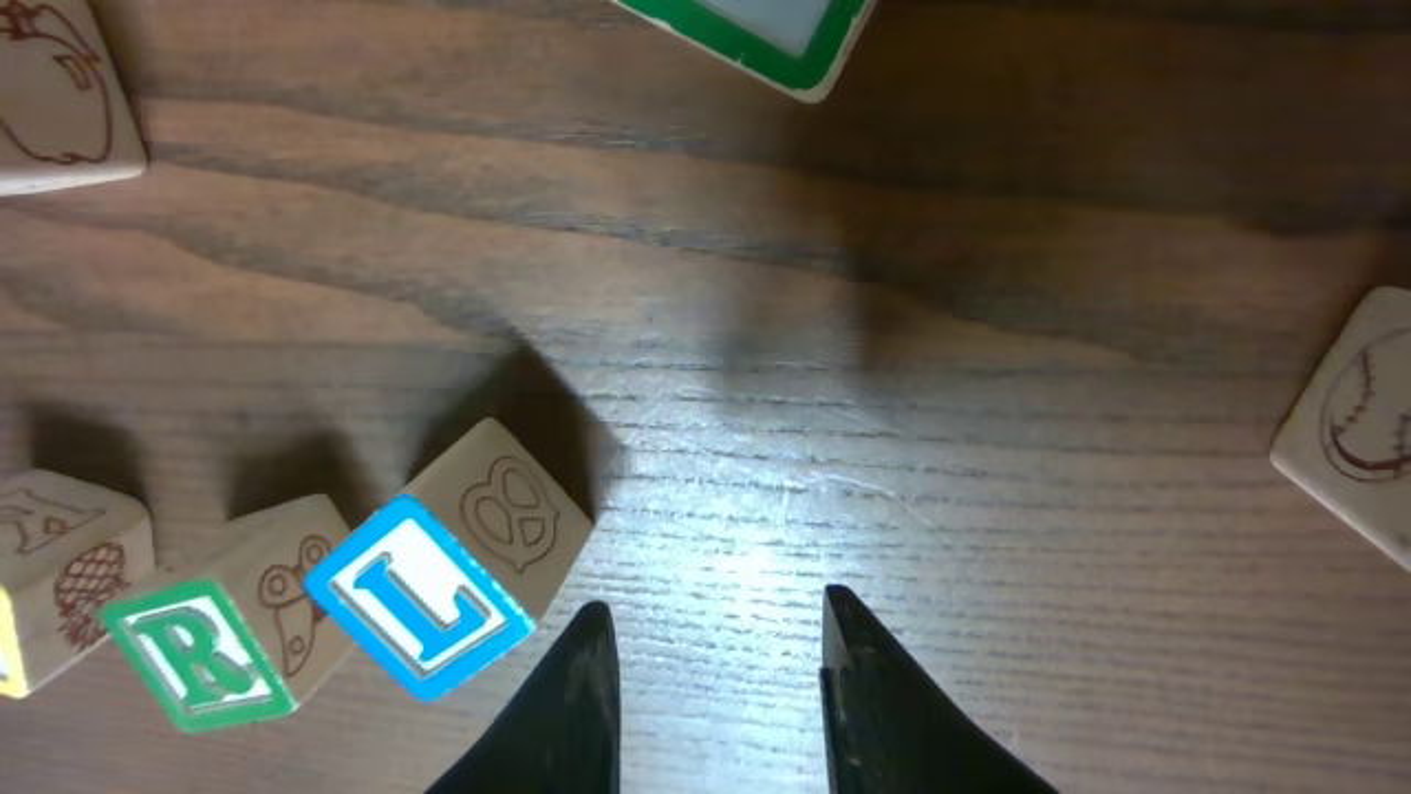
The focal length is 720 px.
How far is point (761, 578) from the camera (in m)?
0.14
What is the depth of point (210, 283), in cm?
13.5
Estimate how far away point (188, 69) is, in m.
0.12
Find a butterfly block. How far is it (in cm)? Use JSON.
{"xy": [437, 585], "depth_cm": 11.2}
